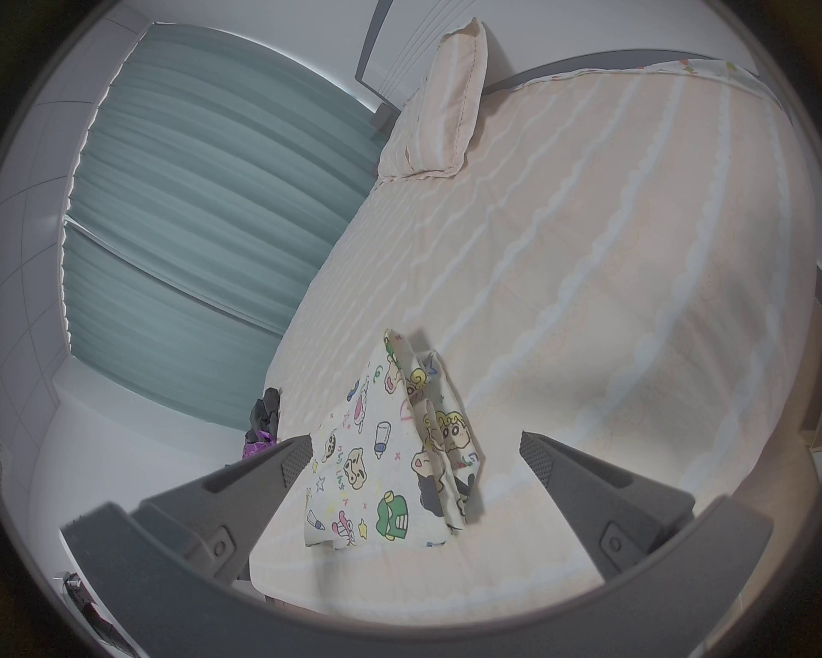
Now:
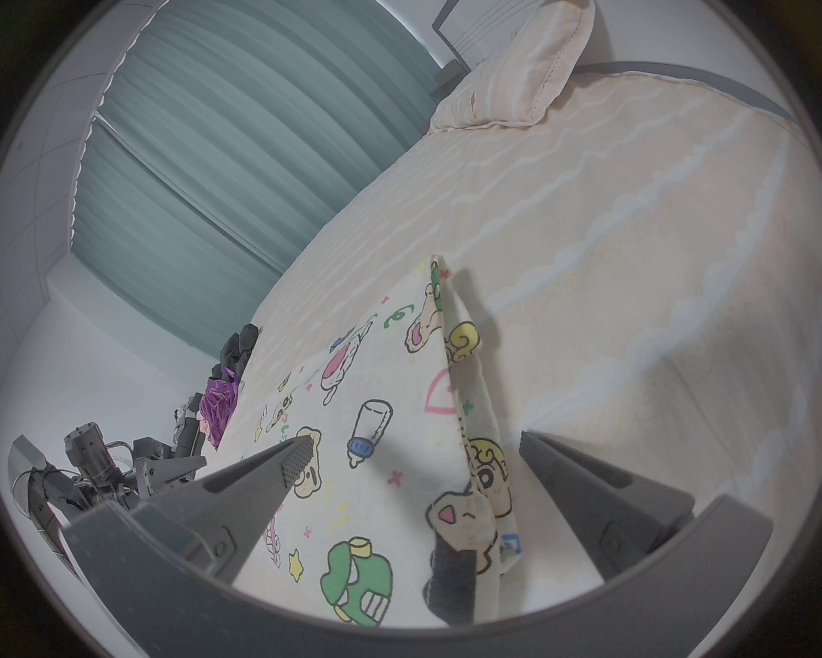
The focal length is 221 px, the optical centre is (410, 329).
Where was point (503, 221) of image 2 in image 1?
[443, 278]
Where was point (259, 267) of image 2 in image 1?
[257, 333]
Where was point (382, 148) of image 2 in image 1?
[342, 200]
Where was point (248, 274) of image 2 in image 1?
[250, 342]
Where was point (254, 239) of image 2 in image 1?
[248, 309]
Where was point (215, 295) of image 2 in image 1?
[223, 369]
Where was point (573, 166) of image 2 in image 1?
[482, 220]
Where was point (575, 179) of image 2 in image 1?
[484, 233]
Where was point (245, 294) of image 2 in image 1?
[251, 361]
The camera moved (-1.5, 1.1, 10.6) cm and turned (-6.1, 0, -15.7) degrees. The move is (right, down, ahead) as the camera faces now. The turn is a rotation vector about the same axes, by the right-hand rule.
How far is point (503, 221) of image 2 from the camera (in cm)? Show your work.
In image 1: (443, 278)
Lens distortion: too large to triangulate
Estimated depth ≈ 17.1 cm
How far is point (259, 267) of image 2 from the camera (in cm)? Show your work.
In image 1: (257, 333)
Lens distortion: too large to triangulate
Estimated depth ≈ 148.3 cm
